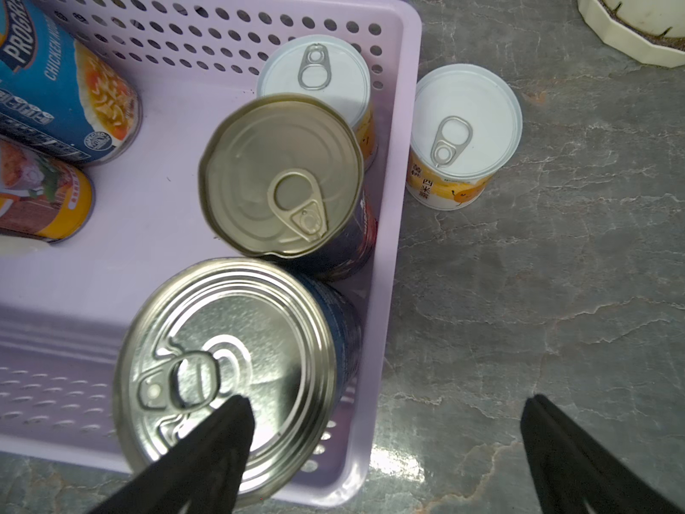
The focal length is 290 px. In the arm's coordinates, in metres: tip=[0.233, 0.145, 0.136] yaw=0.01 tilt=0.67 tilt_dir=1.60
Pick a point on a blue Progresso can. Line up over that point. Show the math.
Blue Progresso can: at (284, 200)
Where the gripper would land: (386, 385)
Gap right in the picture ~ -0.046 m
Gap up in the picture ~ 0.076 m
Picture right, in the arm's axes = (cos(yaw), sin(yaw)) = (cos(0.01), sin(0.01)) = (1.000, 0.010)
Picture up, in the arm's axes = (-sin(yaw), cos(yaw)) = (-0.010, 1.000)
Move = gap right * picture right + gap up * picture up = -0.046 * (1.000, 0.010) + 0.076 * (-0.010, 1.000) = (-0.047, 0.076) m
New position = tip + move = (0.233, 0.145) + (-0.047, 0.076) = (0.186, 0.221) m
Distance to move = sqrt((-0.047)**2 + 0.076**2) = 0.089 m
Lined up before the move (within 0.02 m)? 0.089 >= 0.02, so no
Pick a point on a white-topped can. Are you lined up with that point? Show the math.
White-topped can: at (466, 131)
Where the gripper would land: (386, 385)
Gap right in the picture ~ 0.049 m
Gap up in the picture ~ 0.139 m
Picture right, in the arm's axes = (cos(yaw), sin(yaw)) = (cos(0.01), sin(0.01)) = (1.000, 0.010)
Picture up, in the arm's axes = (-sin(yaw), cos(yaw)) = (-0.010, 1.000)
Move = gap right * picture right + gap up * picture up = 0.049 * (1.000, 0.010) + 0.139 * (-0.010, 1.000) = (0.048, 0.139) m
New position = tip + move = (0.233, 0.145) + (0.048, 0.139) = (0.281, 0.284) m
Distance to move = sqrt(0.048**2 + 0.139**2) = 0.147 m
Lined up (within 0.02 m)? 0.147 >= 0.02, so no
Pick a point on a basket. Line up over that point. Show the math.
Basket: at (58, 300)
Where the gripper would land: (386, 385)
Gap right in the picture ~ -0.261 m
Gap up in the picture ~ 0.038 m
Picture right, in the arm's axes = (cos(yaw), sin(yaw)) = (cos(0.01), sin(0.01)) = (1.000, 0.010)
Picture up, in the arm's axes = (-sin(yaw), cos(yaw)) = (-0.010, 1.000)
Move = gap right * picture right + gap up * picture up = -0.261 * (1.000, 0.010) + 0.038 * (-0.010, 1.000) = (-0.261, 0.035) m
New position = tip + move = (0.233, 0.145) + (-0.261, 0.035) = (-0.028, 0.180) m
Distance to move = sqrt((-0.261)**2 + 0.035**2) = 0.263 m
Lined up before the move (within 0.02 m)? 0.263 >= 0.02, so no
